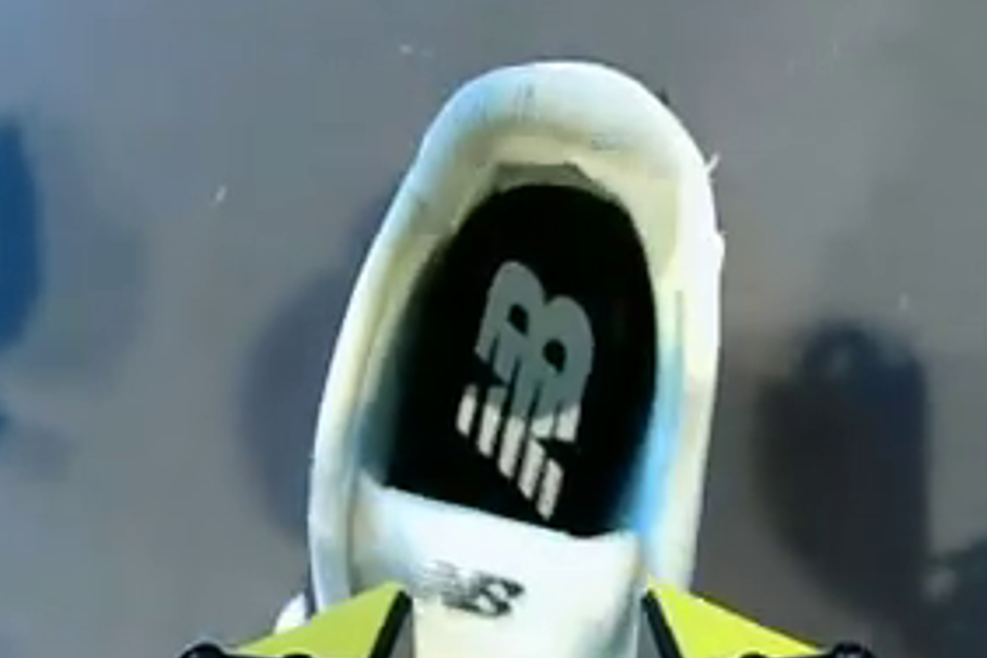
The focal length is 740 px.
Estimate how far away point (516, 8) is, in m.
0.223
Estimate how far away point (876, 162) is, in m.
0.220
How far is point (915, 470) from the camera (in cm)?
21.9
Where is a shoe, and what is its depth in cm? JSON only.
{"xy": [509, 463], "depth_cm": 18.2}
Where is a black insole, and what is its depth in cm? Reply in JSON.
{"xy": [530, 351], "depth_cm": 17.9}
